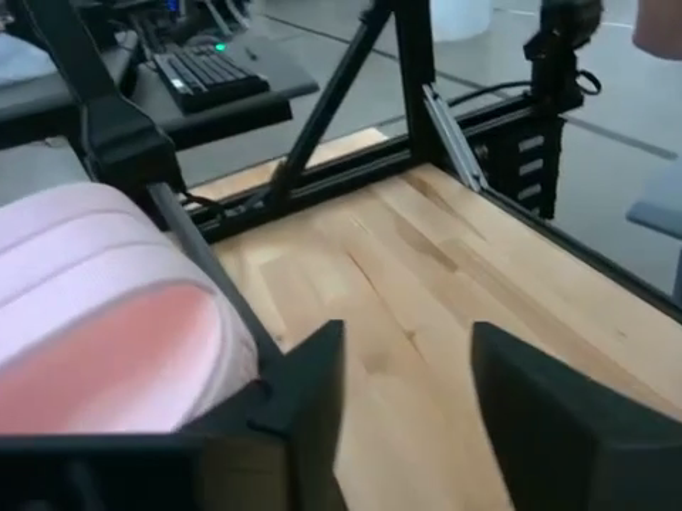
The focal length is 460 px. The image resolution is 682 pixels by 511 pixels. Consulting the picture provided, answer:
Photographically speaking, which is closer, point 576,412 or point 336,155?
point 576,412

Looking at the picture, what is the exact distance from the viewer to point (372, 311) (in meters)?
0.432

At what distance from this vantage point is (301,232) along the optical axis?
56.6cm

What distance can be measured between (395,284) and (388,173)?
9.02 inches

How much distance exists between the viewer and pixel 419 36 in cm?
56.2

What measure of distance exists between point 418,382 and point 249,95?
2.195 ft

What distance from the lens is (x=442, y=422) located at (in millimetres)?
328

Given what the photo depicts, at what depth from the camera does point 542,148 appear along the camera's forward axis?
28.45 inches

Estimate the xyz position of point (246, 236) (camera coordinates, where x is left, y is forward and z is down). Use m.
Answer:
(0.117, 0.582, -0.024)

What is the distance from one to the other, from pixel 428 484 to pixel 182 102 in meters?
0.747

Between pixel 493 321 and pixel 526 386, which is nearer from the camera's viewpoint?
pixel 526 386

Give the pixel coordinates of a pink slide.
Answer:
(51, 327)

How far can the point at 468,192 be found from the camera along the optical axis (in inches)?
22.67

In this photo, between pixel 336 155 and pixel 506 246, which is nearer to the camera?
pixel 506 246

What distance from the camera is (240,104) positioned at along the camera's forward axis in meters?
0.832

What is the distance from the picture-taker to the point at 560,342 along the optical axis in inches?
14.30

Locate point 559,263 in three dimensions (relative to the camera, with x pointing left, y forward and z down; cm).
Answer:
(-21.5, 44.0, 0.8)

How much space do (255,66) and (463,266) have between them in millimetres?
732
